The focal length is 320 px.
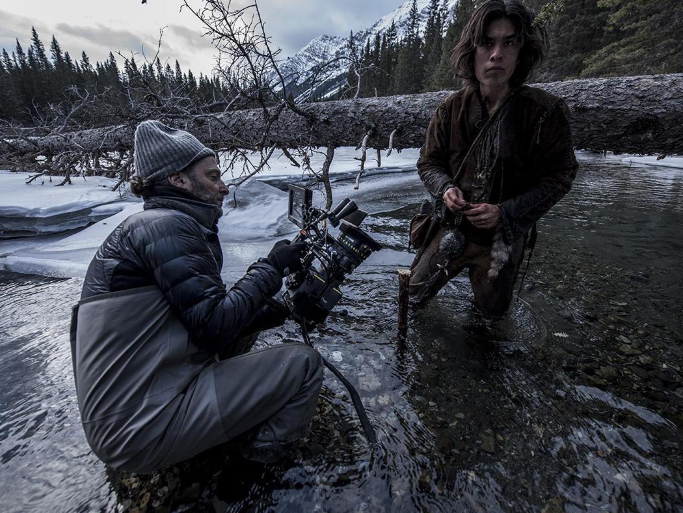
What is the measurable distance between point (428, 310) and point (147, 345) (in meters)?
2.65

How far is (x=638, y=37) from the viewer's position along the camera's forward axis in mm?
11734

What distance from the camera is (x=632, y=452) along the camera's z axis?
1.88 m

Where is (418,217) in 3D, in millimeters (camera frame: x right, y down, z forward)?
(749, -375, 3123)

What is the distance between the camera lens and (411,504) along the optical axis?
1.65 meters

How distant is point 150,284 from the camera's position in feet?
4.90

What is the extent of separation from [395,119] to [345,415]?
402cm

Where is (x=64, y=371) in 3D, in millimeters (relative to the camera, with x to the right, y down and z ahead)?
(-2182, 903, 2529)

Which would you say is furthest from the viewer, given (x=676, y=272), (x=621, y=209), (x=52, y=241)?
(x=621, y=209)

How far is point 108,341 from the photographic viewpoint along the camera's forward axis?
1.41 m

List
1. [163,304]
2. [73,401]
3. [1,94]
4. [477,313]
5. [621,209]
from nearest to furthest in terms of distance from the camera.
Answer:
1. [163,304]
2. [73,401]
3. [477,313]
4. [621,209]
5. [1,94]

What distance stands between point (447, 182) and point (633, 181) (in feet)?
38.8

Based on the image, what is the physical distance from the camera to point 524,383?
240 centimetres

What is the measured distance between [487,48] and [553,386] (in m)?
2.48

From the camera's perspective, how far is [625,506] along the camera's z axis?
1608mm

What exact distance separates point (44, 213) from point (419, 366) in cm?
633

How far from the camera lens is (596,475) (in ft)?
5.77

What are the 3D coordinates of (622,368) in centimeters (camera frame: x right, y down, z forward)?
(224, 89, 256)

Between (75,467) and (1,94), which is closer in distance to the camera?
(75,467)

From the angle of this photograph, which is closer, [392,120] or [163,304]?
[163,304]

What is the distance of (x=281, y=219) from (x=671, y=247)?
632 cm

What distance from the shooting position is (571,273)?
4250mm

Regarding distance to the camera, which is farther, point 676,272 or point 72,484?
point 676,272
